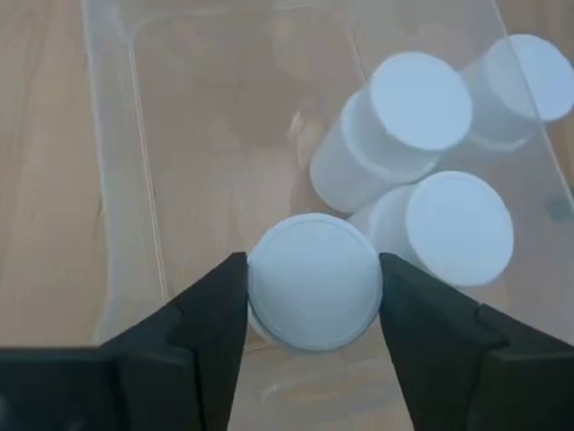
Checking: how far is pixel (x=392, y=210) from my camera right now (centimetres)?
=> 12.6 centimetres from the camera.
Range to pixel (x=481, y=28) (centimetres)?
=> Close to 23.8 centimetres.
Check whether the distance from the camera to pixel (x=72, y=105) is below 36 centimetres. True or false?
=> true
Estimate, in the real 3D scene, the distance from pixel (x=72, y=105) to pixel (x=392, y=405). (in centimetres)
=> It's about 20.1 centimetres.
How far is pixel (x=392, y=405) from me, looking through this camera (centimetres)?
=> 17.2 centimetres.
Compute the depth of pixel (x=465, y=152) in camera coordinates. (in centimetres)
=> I'd estimate 16.3 centimetres.
